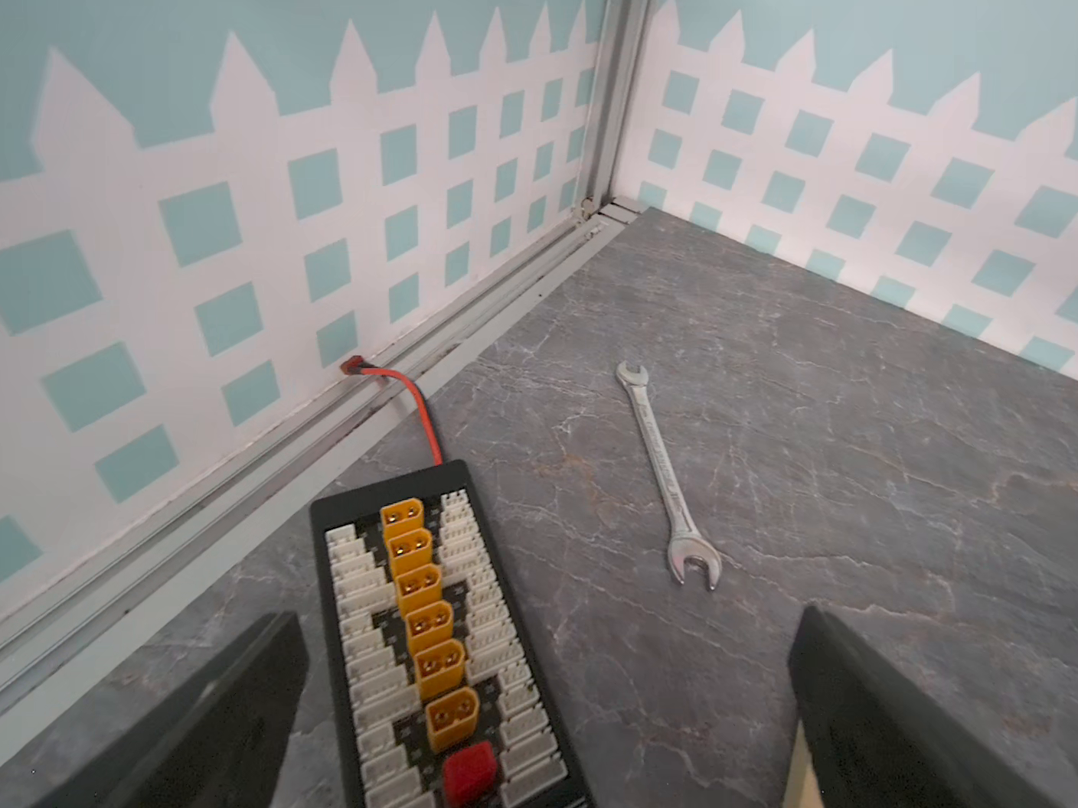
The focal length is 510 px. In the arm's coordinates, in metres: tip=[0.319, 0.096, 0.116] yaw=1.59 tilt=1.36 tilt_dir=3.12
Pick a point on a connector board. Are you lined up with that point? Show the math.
Connector board: pixel (436, 656)
Where the gripper would land if it went straight down: (498, 780)
Gap right in the image ≈ -0.022 m
Gap up in the image ≈ 0.030 m
Image right, in the arm's axes = (cos(yaw), sin(yaw)) = (cos(1.59), sin(1.59)) = (-0.019, 1.000)
Image up, in the arm's axes = (-sin(yaw), cos(yaw)) = (-1.000, -0.019)
Move = gap right × image right + gap up × image up = -0.022 × (-0.019, 1.000) + 0.030 × (-1.000, -0.019) = (-0.030, -0.023) m
Goal = tip + move = (0.319, 0.096) + (-0.030, -0.023) = (0.289, 0.073) m
Distance to move = √((-0.030)² + (-0.023)²) = 0.038 m
Lined up (within 0.02 m)? 0.038 ≥ 0.02, so no
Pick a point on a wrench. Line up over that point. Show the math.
Wrench: pixel (668, 482)
Where the gripper would land if it went straight down: (498, 780)
Gap right in the image ≈ 0.079 m
Gap up in the image ≈ 0.119 m
Image right, in the arm's axes = (cos(yaw), sin(yaw)) = (cos(1.59), sin(1.59)) = (-0.019, 1.000)
Image up, in the arm's axes = (-sin(yaw), cos(yaw)) = (-1.000, -0.019)
Move = gap right × image right + gap up × image up = 0.079 × (-0.019, 1.000) + 0.119 × (-1.000, -0.019) = (-0.121, 0.077) m
Goal = tip + move = (0.319, 0.096) + (-0.121, 0.077) = (0.198, 0.173) m
Distance to move = √((-0.121)² + 0.077²) = 0.143 m
Lined up before the move (within 0.02 m)? 0.143 ≥ 0.02, so no
